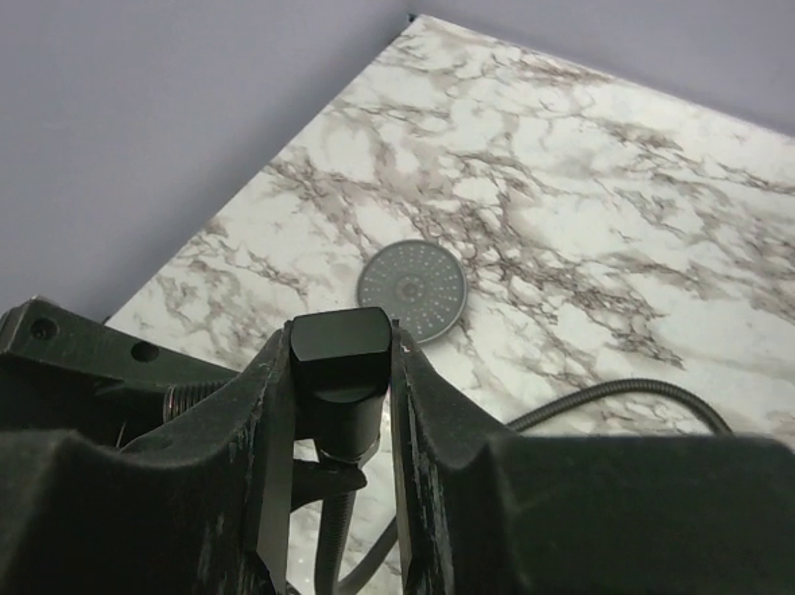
(1) How far is the ribbed black hose at [361, 574] from me, looking through this camera (m)? Digits only.
Solution: 0.443
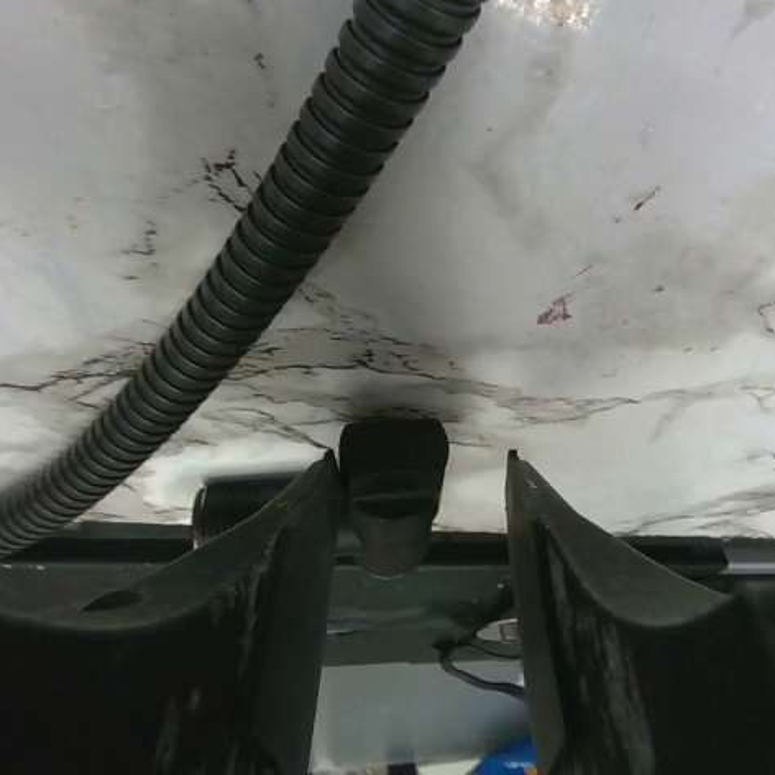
(2) How far is the black ribbed hose from me, looking through this camera (m)? Digits only.
Solution: 0.077
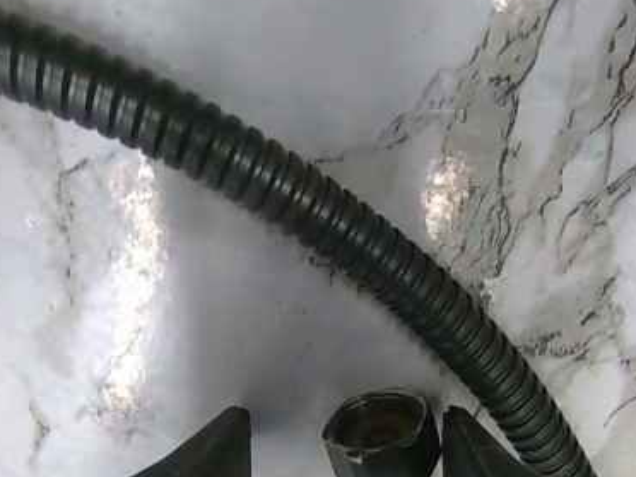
(3) How far is the black pipe fitting at [380, 438] from me, looking through this camera (m)? Digits only.
Solution: 0.146
